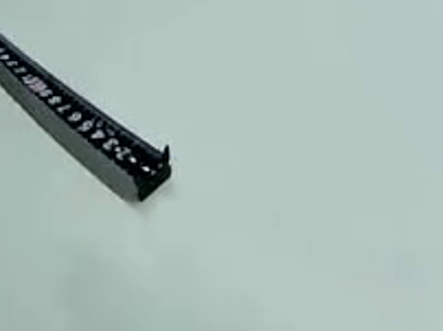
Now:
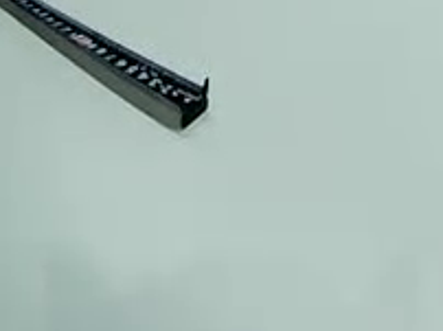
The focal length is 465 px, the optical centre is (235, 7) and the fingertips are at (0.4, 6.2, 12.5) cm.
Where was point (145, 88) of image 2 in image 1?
[99, 151]
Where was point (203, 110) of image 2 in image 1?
[165, 179]
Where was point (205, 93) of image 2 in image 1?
[166, 160]
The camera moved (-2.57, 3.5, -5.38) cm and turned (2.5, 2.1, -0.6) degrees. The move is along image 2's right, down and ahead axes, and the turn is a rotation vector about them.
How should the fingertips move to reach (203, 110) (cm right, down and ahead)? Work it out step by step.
In image 1: (165, 179)
Lens distortion: significant, but it mostly cancels in the depth
With the camera's turn undone = (165, 179) rotated by (-2.5, -2.1, 0.6) degrees = (144, 203)
Disparity in y = 203 - 110 = 93 px
Pixels from centre = 203 - 7 = 196 px
Depth = (focal length * move down - pixels from centre * move ahead) / disparity = (465 * 3.5 - 196 * (-5.38)) / 93 = (1627.5 - (-1054.48)) / 93 = 2681.98 / 93 = 28.8 cm
Right of the camera = (x - centre x) * depth / focal length = (203 - 235) * 28.8 / 465 = -2.0 cm
Down from the camera = (y - centre y) * depth / focal length = (110 - 7) * 28.8 / 465 = 6.4 cm
Offset = (right, down, depth) - fingertips = (-2.0, 6.4, 28.8) - (0.4, 6.2, 12.5) = (-2.4, 0.2, 16.3) cm
Is that point where the fingertips would close? no
